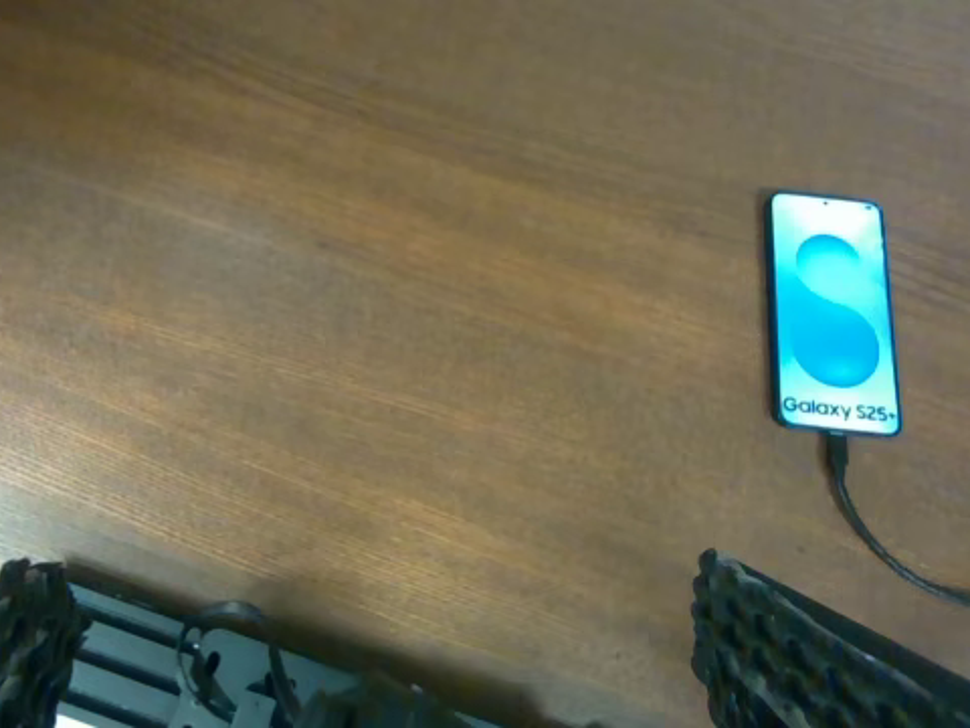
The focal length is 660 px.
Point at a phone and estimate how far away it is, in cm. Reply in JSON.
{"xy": [837, 395], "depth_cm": 39.9}
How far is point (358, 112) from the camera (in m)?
0.44
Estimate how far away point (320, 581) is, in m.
0.37
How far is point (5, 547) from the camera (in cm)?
36.3
